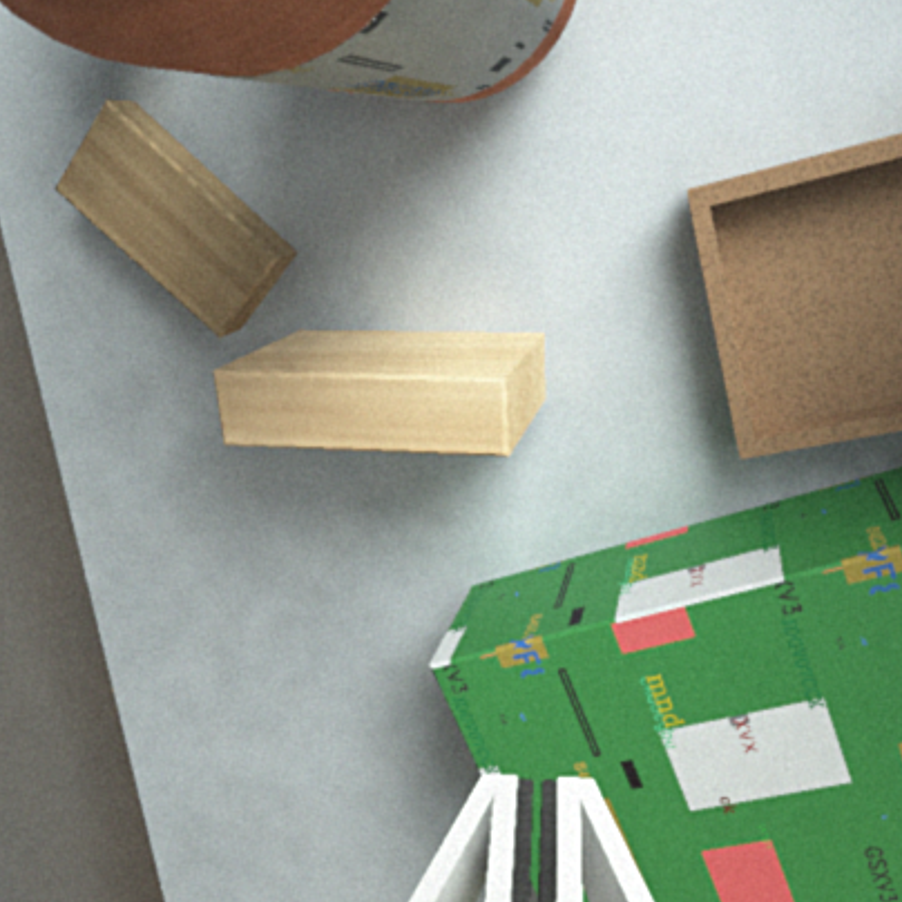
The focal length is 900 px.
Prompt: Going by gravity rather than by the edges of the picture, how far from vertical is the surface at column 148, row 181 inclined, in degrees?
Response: 90 deg

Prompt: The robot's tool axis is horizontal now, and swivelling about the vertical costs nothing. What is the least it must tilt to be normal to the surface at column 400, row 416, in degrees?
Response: 90 deg

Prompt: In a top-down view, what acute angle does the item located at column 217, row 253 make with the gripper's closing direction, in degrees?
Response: 41 deg

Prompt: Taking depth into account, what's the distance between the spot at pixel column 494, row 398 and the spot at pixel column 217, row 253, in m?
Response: 0.089 metres

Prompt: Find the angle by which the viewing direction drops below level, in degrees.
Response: 65 deg

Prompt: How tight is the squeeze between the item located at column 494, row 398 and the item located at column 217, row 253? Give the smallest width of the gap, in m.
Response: 0.012 metres

